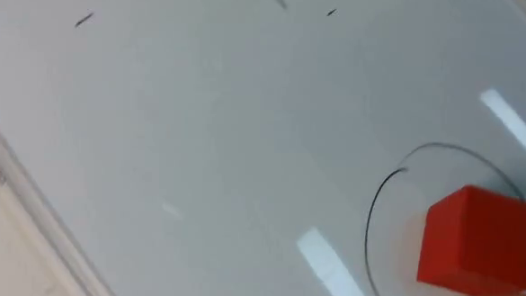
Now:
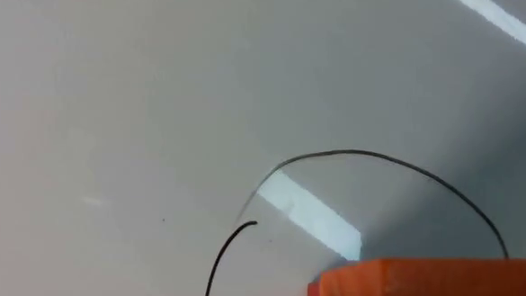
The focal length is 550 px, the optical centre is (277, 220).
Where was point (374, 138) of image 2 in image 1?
[475, 148]
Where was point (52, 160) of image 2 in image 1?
[310, 112]
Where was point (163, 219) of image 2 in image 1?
[358, 156]
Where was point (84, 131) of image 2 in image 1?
[328, 103]
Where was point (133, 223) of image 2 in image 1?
[343, 153]
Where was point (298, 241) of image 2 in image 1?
[424, 187]
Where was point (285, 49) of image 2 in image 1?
[437, 91]
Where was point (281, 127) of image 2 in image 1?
[427, 128]
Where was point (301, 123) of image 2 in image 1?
[438, 130]
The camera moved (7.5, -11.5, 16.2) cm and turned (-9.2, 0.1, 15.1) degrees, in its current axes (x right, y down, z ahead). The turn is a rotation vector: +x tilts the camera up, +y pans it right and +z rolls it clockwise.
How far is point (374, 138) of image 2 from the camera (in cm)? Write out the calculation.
Match in image 1: (475, 148)
Lens distortion: small
Corrected for the turn = (475, 148) rotated by (9.2, -0.1, -15.1) degrees = (444, 5)
Shift in y = 5 - 138 = -133 px
Pixels from centre = 5 - 220 = -215 px
Depth = (focal length × move down - pixels from centre × move ahead) / shift = (550 × (-11.5) - (-215) × 16.2) / (-133) = (-6325 - (-3483)) / (-133) = -2842 / (-133) = 21.4 cm
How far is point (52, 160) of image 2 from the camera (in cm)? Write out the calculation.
Match in image 1: (310, 112)
Lens distortion: small
Corrected for the turn = (310, 112) rotated by (9.2, -0.1, -15.1) degrees = (268, 12)
Shift in x = 268 - 52 = 216 px
Pixels from centre = 268 - 277 = -9 px
Depth = (focal length × move right - pixels from centre × move ahead) / shift = (550 × 7.5 - (-9) × 16.2) / 216 = (4125 - (-145.8)) / 216 = 4270.8 / 216 = 19.8 cm
